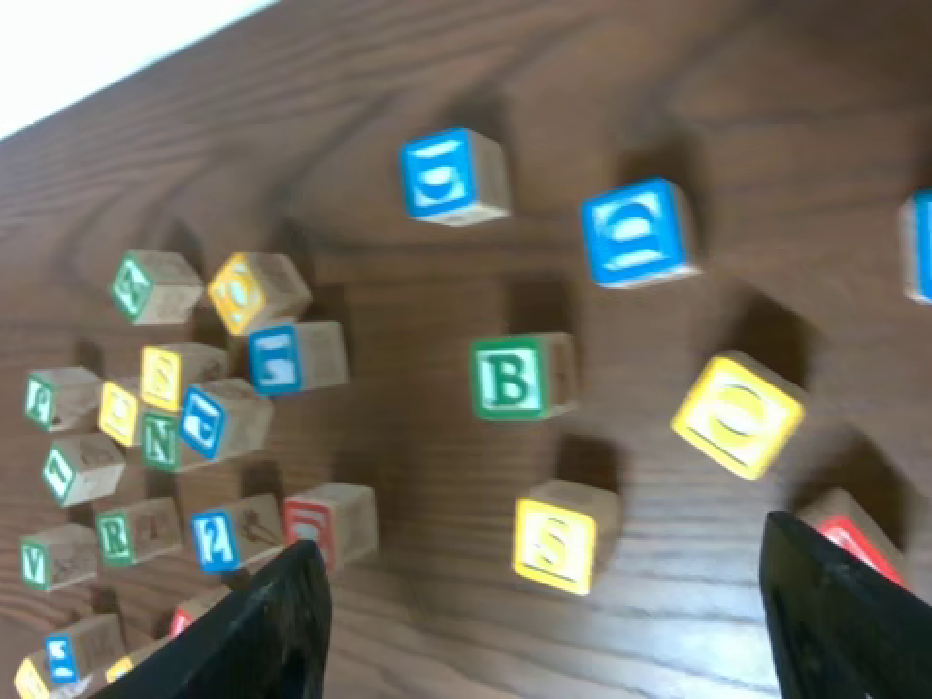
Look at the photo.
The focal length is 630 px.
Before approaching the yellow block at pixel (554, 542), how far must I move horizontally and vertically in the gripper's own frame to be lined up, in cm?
right: 1.1 cm; down: 8.9 cm
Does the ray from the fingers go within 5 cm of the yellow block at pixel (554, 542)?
no
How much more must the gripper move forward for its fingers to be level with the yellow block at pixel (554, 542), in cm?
10.8 cm
